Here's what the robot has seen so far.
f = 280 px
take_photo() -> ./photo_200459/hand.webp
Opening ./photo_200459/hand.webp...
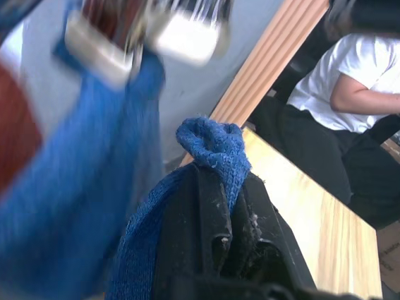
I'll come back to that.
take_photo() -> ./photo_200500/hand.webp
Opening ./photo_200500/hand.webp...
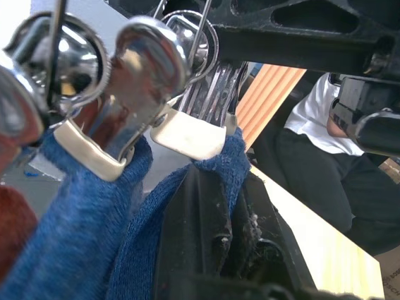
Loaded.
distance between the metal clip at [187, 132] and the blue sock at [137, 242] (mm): 33
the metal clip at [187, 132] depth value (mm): 73
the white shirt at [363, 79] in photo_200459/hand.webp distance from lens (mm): 878
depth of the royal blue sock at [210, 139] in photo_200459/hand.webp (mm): 91
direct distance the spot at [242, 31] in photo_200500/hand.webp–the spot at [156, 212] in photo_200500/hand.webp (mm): 53
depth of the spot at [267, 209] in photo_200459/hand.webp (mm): 70
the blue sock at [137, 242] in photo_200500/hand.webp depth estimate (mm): 74
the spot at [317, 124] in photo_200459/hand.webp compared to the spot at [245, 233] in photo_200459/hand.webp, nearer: spot at [245, 233] in photo_200459/hand.webp
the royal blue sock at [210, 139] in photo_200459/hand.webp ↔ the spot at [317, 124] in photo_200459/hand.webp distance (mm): 958
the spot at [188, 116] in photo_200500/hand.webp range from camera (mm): 73
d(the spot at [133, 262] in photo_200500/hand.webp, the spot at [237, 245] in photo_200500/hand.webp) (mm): 29
